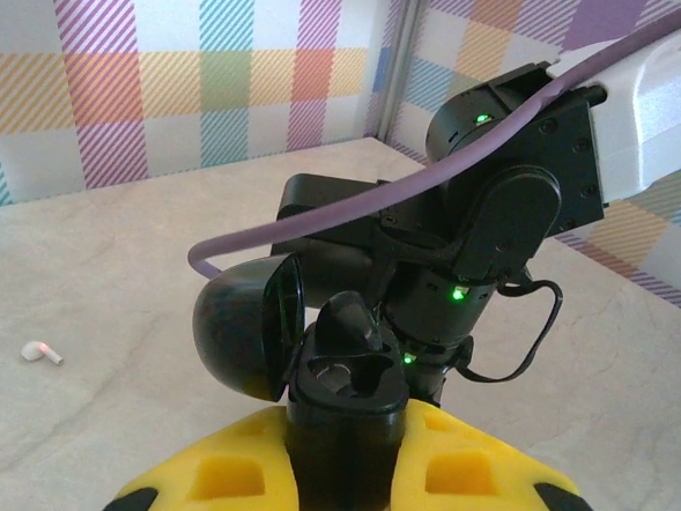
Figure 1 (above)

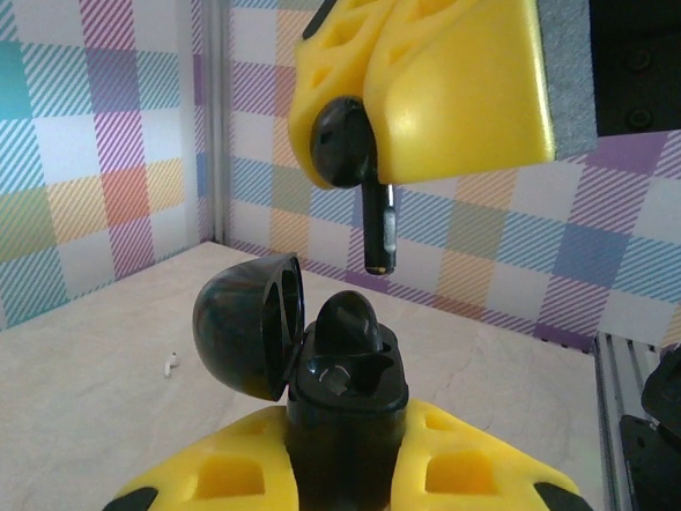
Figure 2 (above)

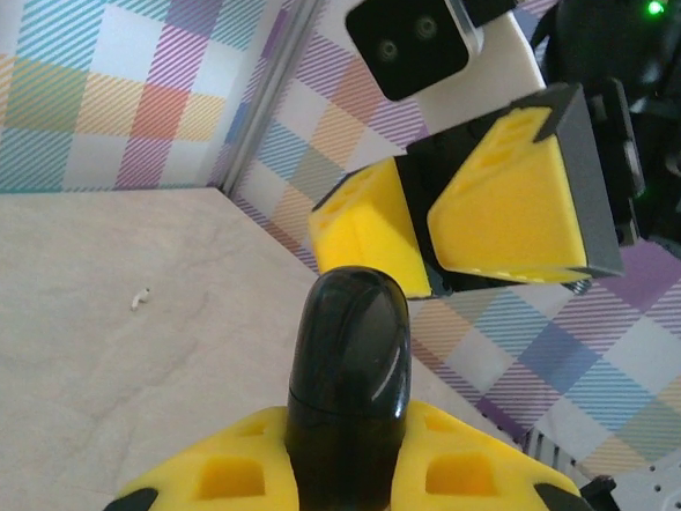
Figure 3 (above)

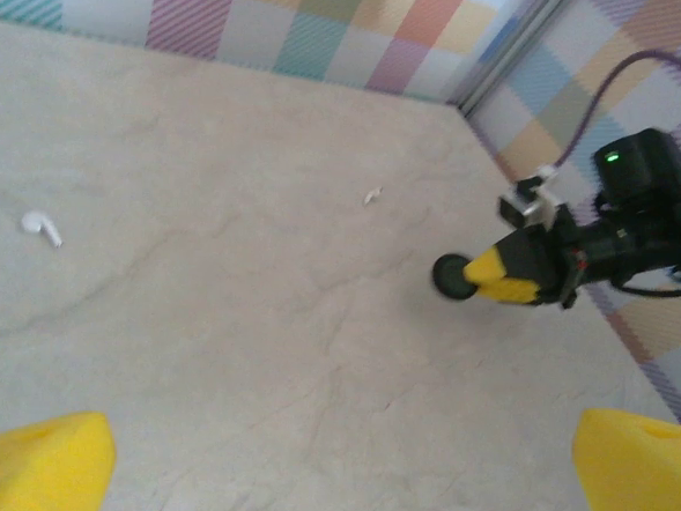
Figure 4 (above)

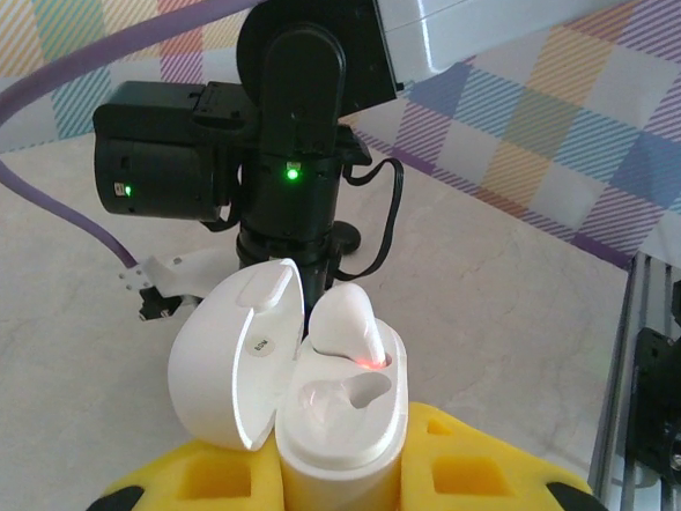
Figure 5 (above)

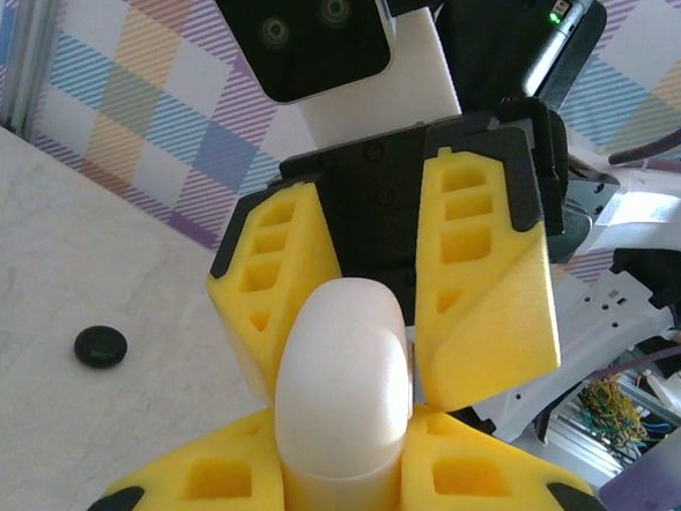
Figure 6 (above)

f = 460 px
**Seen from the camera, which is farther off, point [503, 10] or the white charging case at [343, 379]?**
It's point [503, 10].

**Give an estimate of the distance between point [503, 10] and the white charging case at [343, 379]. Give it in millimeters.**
Estimated: 182 mm.

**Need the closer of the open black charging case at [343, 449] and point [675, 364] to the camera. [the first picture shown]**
The open black charging case at [343, 449] is the nearer one.

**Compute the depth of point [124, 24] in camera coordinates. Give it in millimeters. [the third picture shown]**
Roughly 589 mm.

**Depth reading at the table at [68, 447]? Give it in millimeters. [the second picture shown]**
Roughly 420 mm.

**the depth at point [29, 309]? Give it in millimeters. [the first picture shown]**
Approximately 420 mm.

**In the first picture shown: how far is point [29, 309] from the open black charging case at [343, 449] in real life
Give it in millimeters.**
Looks like 458 mm.

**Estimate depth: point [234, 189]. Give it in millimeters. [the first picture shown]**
About 675 mm from the camera.

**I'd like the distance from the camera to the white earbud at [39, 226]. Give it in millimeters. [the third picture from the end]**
Approximately 340 mm.

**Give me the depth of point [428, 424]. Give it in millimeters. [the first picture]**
The depth is 80 mm.

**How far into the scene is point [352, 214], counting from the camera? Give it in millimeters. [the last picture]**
I'd say 153 mm.

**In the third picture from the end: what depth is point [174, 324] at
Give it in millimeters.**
Somewhere near 349 mm.

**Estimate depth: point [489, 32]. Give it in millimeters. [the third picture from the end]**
791 mm or so.

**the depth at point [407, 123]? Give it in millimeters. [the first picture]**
Roughly 969 mm.

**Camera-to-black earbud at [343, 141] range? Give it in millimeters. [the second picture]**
Maybe 73 mm.

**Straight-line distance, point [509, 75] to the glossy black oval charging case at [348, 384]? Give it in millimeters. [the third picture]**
approx 159 mm

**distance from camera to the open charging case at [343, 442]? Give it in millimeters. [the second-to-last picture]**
66 mm, roughly.

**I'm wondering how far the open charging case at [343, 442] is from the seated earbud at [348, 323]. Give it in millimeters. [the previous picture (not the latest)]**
About 25 mm, straight-line.

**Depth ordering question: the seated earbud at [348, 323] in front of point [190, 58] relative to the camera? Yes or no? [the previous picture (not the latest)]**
Yes.

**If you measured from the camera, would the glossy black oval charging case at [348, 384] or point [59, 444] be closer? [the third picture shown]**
Pretty sure it's the glossy black oval charging case at [348, 384].

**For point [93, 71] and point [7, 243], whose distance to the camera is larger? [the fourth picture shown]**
Looks like point [93, 71].

